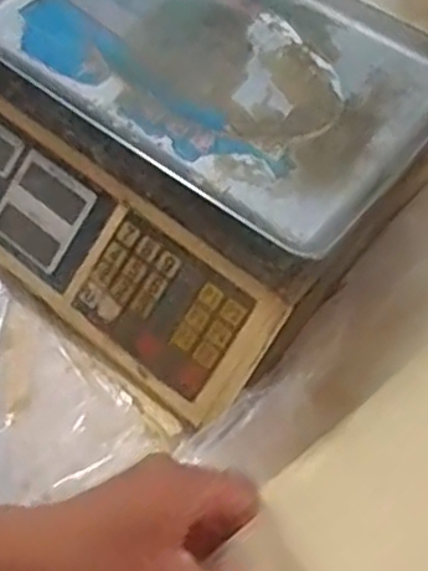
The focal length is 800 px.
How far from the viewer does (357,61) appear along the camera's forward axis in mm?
577

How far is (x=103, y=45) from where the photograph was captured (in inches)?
22.64

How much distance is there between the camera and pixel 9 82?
0.56 m

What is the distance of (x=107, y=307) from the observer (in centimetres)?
52.9

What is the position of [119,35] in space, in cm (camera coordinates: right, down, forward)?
(-7.1, -18.6, 58.5)

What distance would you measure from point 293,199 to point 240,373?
113mm

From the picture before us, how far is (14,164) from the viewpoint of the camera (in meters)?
0.56

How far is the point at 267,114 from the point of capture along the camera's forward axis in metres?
0.54

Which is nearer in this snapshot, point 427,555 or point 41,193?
point 427,555

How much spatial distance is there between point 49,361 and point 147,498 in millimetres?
177

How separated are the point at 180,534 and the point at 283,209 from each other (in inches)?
8.15

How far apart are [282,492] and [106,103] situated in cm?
27.7

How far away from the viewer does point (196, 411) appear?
19.93 inches

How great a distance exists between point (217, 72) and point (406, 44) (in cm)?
14.5

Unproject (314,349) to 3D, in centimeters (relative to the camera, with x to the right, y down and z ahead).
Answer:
(6.6, 4.1, 52.8)

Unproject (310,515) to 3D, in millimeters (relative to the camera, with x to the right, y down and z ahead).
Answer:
(58, 136, 490)

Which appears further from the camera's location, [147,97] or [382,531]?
[147,97]

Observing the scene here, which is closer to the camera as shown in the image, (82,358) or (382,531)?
(382,531)

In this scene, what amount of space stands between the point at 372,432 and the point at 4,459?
229 millimetres

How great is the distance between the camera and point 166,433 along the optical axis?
510 millimetres

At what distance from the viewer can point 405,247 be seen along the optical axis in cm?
56.5
